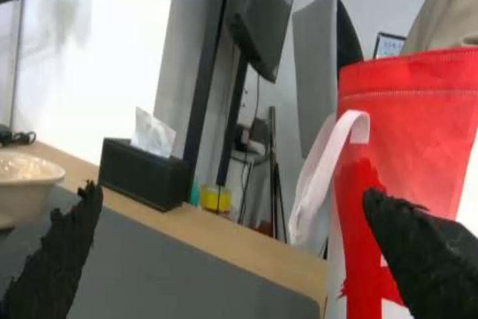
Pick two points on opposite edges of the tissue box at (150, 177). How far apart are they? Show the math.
Actual span ≈ 26.4 cm
Edge pixels: (101, 159), (188, 192)
Span in the image = √((188 - 101)² + (192 - 159)²) = 93 px
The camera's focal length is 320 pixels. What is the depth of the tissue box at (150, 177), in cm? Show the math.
Depth = focal length · actual span / span in the image = 320 · 26.4 / 93 = 90.8 cm
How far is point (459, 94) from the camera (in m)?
0.23
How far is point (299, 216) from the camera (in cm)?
34.0
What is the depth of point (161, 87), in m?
0.97
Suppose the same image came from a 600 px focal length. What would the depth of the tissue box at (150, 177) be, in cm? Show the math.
Depth = focal length · actual span / span in the image = 600 · 26.4 / 93 = 170.3 cm
